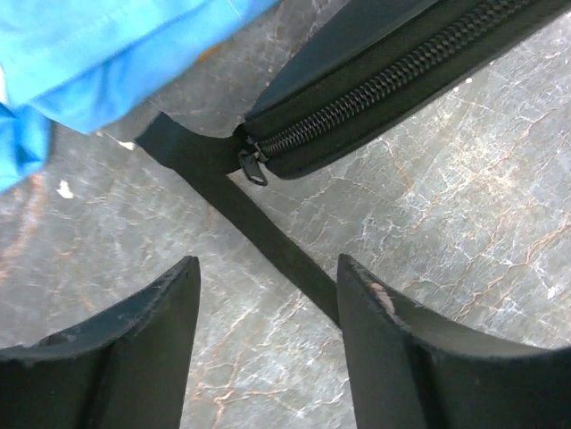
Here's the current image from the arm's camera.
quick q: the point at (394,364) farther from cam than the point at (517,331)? No.
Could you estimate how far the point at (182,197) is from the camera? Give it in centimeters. 21.8 centimetres.
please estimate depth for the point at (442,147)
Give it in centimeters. 20.9 centimetres.
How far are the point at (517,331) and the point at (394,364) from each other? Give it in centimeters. 19.8 centimetres.
